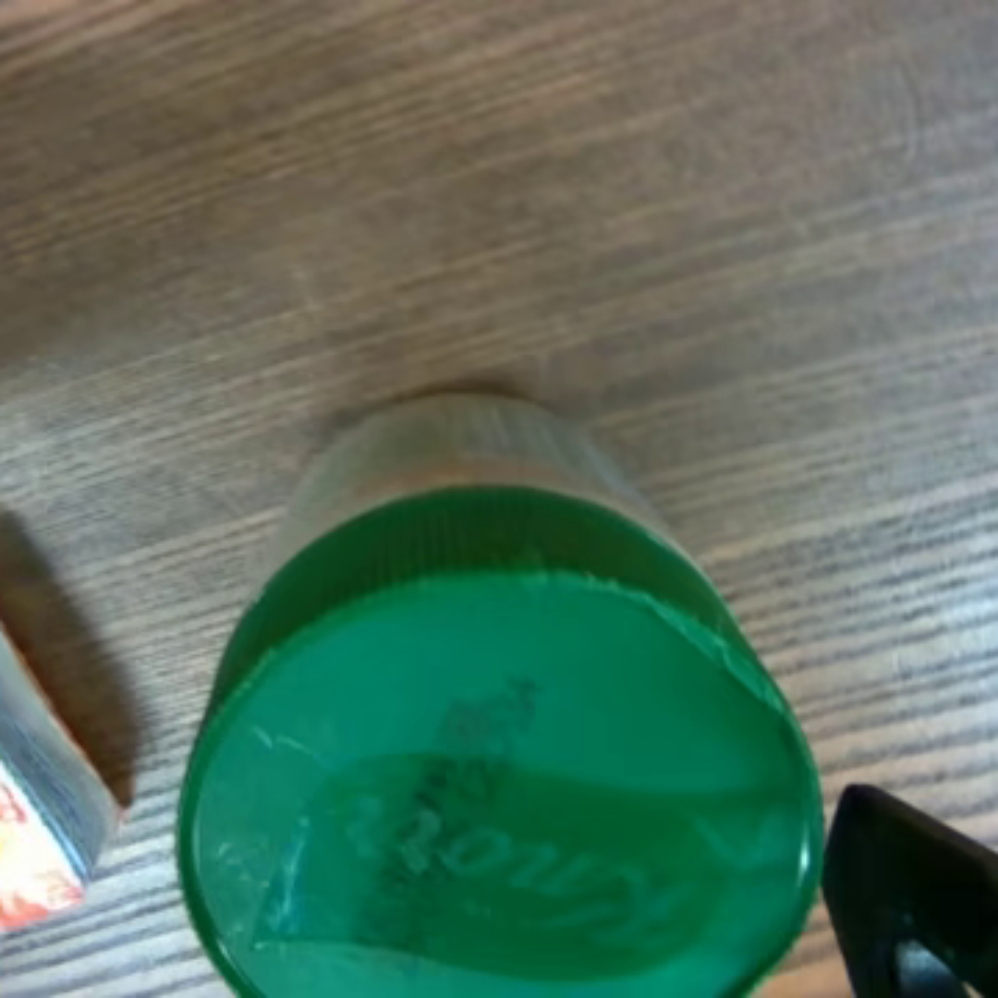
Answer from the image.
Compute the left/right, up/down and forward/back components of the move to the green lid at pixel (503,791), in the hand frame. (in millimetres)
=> right by 11 / up by 10 / back by 6
